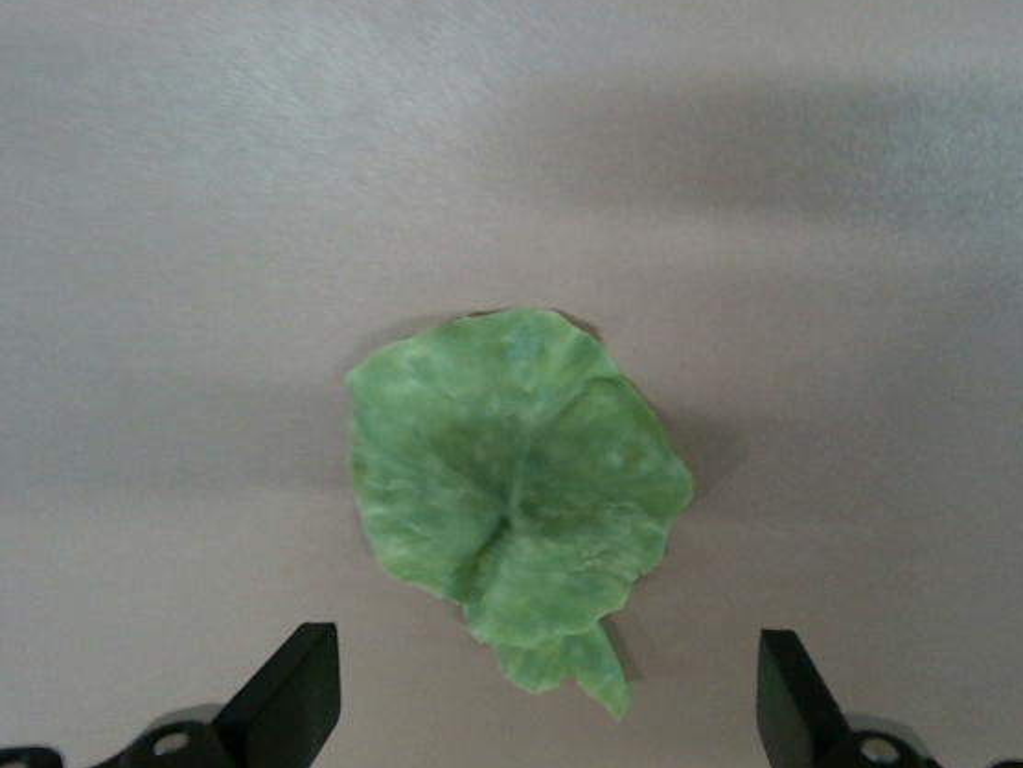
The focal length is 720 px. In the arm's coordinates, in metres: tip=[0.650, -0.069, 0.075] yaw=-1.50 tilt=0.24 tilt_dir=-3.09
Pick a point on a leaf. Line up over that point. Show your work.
Leaf: pixel (521, 483)
Spot straight below the gripper: (562, 518)
Offset right in the image ≈ -0.013 m
Offset up in the image ≈ 0.013 m
Image right, in the arm's axes = (cos(yaw), sin(yaw)) = (cos(-1.50), sin(-1.50)) = (0.071, -0.997)
Image up, in the arm's axes = (-sin(yaw), cos(yaw)) = (0.997, 0.071)
Move = offset right × image right + offset up × image up = -0.013 × (0.071, -0.997) + 0.013 × (0.997, 0.071) = (0.012, 0.014) m
New position = tip + move = (0.650, -0.069) + (0.012, 0.014) = (0.662, -0.055) m
Distance to move = √(0.012² + 0.014²) = 0.018 m
Lined up to begin with (within 0.02 m)? 0.018 < 0.02, so yes
